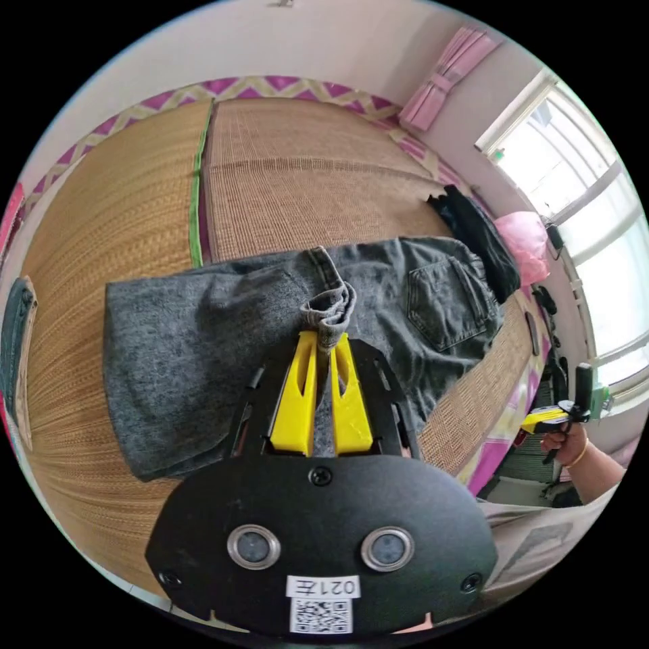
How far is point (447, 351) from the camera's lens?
0.29 m

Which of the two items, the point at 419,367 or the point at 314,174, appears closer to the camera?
the point at 419,367

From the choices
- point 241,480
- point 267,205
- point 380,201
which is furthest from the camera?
point 380,201

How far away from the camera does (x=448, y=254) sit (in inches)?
14.07

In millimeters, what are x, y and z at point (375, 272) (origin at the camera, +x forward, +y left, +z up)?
(300, -81, 95)

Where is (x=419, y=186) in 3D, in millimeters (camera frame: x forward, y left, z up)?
(532, -339, 522)

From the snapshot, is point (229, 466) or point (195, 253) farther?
point (195, 253)

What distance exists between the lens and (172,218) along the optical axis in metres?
0.24

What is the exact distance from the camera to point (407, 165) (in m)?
0.59

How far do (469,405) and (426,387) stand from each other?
16.3 cm

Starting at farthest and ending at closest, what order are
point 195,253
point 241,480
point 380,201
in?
point 380,201 > point 195,253 > point 241,480

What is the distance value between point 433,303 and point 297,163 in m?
0.47

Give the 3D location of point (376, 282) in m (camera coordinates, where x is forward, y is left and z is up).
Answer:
(0.296, -0.081, 0.076)

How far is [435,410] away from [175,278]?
1.482ft

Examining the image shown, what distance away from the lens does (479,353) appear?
0.31 meters

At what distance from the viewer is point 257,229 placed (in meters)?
0.28

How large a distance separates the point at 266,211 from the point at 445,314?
1.221 feet

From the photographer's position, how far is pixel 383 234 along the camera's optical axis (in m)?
0.37

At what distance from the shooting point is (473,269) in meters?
0.36

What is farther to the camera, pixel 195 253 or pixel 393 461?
pixel 195 253

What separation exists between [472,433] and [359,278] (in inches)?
15.55

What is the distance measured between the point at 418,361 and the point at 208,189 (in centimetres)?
50.0

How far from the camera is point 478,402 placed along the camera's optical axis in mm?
324
